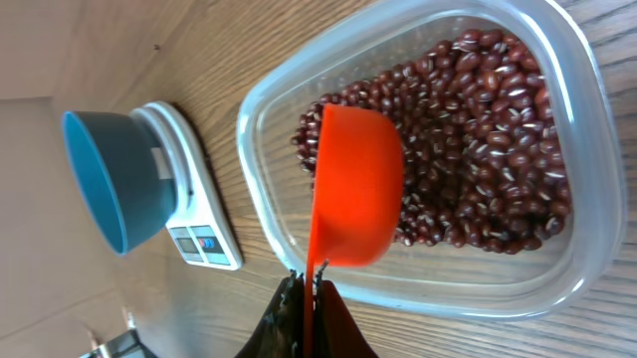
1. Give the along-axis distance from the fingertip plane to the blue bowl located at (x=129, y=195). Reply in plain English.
Along the tool axis, the blue bowl sits beyond the tool tip by 20.1 cm.
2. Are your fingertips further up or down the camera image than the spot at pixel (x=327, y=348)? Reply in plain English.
In the camera image, the fingertips appear further up.
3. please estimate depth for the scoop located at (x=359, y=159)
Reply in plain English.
In this image, the depth of the scoop is roughly 10.4 cm.
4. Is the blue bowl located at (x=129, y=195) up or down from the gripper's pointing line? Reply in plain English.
To aim directly at the blue bowl located at (x=129, y=195), the end effector must shift, in its own frame, down.
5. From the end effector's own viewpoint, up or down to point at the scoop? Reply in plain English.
For the jaws to point directly at the scoop, the camera frame direction is up.
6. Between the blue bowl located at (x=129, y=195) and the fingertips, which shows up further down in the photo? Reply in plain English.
The fingertips are further down in the photo.
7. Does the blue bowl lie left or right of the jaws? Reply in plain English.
To center on the blue bowl, the arm must translate left.
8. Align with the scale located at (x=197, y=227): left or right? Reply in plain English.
Compared with the jaws, the scale is off to the left.
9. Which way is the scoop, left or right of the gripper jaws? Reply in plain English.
To grasp the scoop, the jaws have to slide right.
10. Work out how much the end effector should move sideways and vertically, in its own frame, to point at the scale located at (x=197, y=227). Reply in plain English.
The sideways and vertical offset from the gripper's axis to the scale located at (x=197, y=227) is 14.7 cm left and 14.9 cm down.
